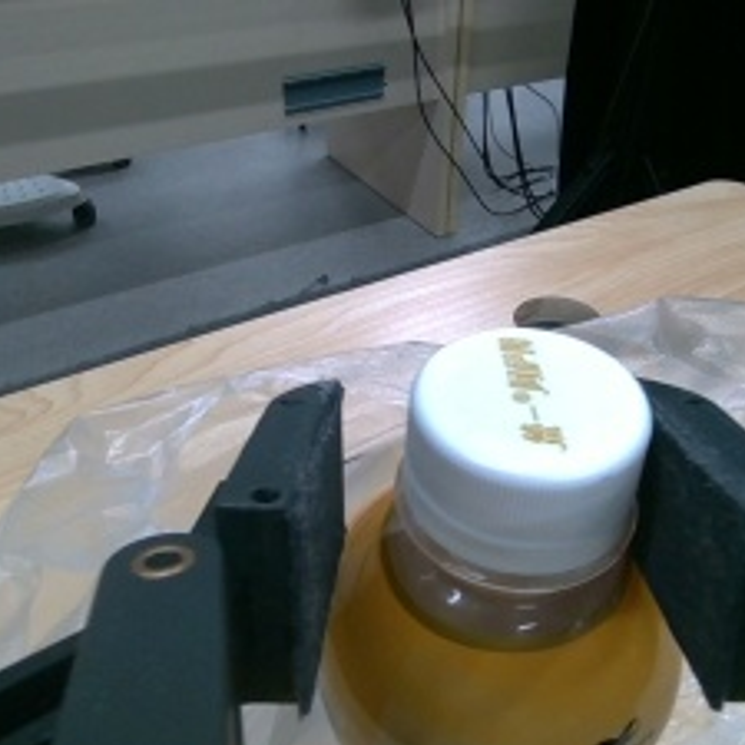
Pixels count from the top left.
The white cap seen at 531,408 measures 25 millimeters across.
